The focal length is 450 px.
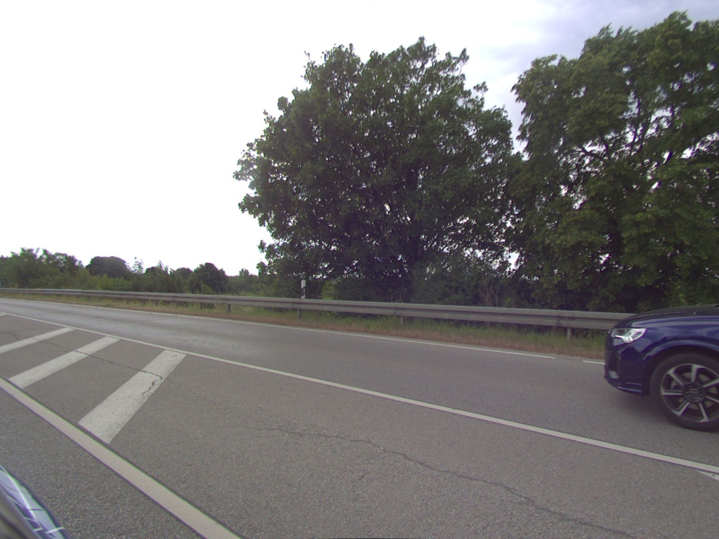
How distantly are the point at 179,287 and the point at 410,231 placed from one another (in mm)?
20484

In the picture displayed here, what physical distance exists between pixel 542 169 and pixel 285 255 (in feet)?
36.4

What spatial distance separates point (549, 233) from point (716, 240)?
376cm

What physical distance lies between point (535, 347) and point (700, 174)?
6035 millimetres

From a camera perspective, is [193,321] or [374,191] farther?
[374,191]

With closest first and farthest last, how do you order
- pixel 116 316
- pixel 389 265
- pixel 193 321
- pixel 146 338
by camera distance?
1. pixel 146 338
2. pixel 193 321
3. pixel 389 265
4. pixel 116 316

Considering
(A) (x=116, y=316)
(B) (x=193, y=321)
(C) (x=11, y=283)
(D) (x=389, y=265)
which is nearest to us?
(B) (x=193, y=321)

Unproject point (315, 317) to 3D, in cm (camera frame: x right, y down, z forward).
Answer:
(-132, 141, 1345)

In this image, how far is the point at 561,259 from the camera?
39.1 ft

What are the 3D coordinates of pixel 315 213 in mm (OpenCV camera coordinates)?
(-1533, -1931, 15838)

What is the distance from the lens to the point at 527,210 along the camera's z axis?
13622 mm

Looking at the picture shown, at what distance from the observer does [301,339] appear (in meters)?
10.2

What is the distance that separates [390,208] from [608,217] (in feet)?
26.4

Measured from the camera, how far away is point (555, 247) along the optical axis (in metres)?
12.1

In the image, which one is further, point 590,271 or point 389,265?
point 389,265

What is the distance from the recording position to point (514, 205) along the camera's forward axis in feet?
54.4

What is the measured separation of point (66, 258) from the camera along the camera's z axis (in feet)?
175

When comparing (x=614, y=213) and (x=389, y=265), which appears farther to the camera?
(x=389, y=265)

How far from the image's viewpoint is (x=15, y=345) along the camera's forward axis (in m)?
10.2

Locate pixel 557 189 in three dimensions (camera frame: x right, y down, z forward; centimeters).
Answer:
(586, -230, 1303)

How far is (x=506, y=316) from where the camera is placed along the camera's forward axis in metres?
9.20

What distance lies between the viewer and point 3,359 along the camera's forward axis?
8442 millimetres

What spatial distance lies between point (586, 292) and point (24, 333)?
1524 centimetres
